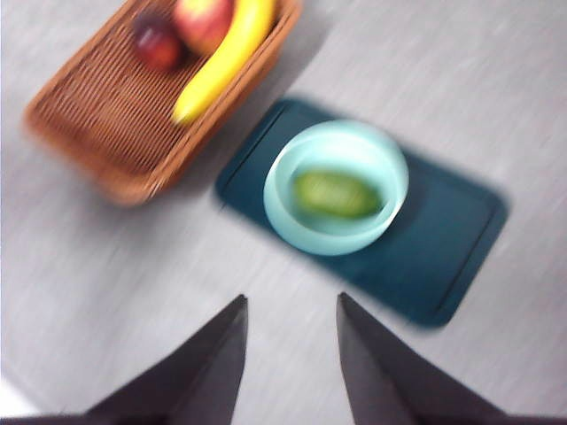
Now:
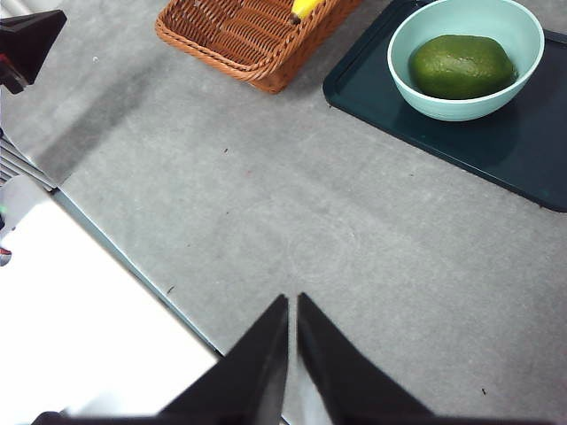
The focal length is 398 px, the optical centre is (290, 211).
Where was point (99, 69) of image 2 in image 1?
out of view
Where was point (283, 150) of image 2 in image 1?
[176, 257]
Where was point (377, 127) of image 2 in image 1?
[267, 236]
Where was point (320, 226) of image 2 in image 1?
hidden
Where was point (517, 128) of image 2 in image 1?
[388, 247]
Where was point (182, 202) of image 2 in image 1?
[68, 315]
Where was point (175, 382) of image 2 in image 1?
out of view
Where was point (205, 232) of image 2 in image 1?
[94, 352]
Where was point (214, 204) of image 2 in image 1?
[104, 318]
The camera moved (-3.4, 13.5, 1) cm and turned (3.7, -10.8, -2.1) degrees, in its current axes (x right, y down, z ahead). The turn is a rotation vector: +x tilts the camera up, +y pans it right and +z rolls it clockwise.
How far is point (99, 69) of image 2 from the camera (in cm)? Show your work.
In image 1: out of view, so can't triangulate
Depth by eye: about 56.3 cm
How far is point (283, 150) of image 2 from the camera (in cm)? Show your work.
In image 1: (176, 257)
Lens distortion: small
With the camera's turn undone = (176, 257) rotated by (-3.7, 10.8, 2.1) degrees = (251, 278)
Disparity in y = 278 - 150 = 128 px
Pixels from centre = 278 - 211 = 67 px
Depth = (focal length * move down - pixels from centre * move ahead) / disparity = (398 * 13.5 - 67 * 1) / 128 = (5373 - 67) / 128 = 5306 / 128 = 41.5 cm
